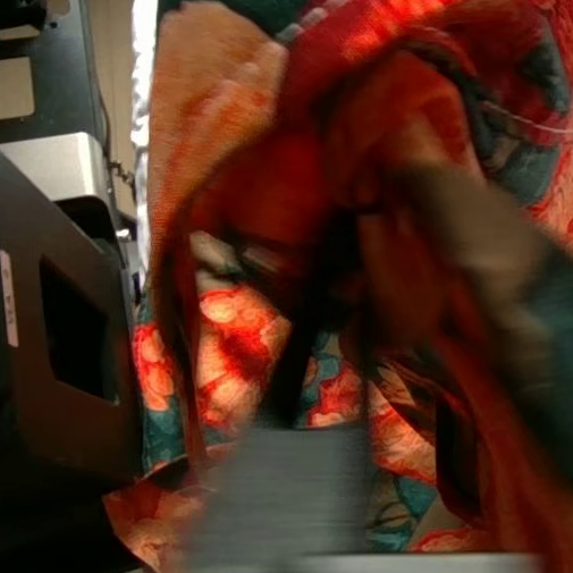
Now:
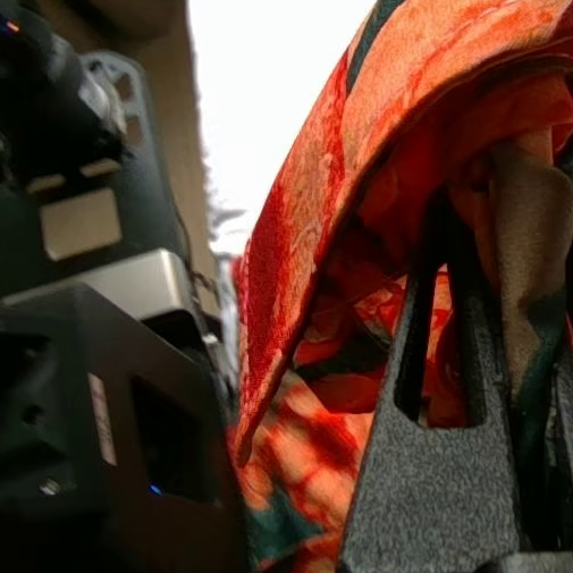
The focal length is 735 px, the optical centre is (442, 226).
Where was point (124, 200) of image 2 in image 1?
[41, 72]
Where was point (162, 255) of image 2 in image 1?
[80, 138]
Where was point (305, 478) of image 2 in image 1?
[210, 384]
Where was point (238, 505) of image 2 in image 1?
[137, 404]
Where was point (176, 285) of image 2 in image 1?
[92, 171]
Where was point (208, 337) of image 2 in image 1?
[121, 231]
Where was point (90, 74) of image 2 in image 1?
out of view
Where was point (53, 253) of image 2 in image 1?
out of view
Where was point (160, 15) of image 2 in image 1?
out of view
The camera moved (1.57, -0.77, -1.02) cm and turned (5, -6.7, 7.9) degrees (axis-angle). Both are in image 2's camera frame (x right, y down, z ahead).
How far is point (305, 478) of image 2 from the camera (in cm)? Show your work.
Same point in image 1: (210, 384)
Lens distortion: small
With the camera's turn undone = (210, 384) rotated by (-5, 6.7, -7.9) degrees = (325, 472)
Parallax in x = 325 - 305 = 20 px
Pixels from centre = 325 - 442 = -117 px
Depth = (focal length · move right - pixels from centre · move ahead) / parallax = (735 · 1.57 - (-117) · (-1.02)) / 20 = (1153.95 - 119.34) / 20 = 1034.61 / 20 = 51.7 cm
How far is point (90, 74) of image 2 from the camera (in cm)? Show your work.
Same point in image 1: out of view, so can't triangulate
Depth ≈ 63.6 cm
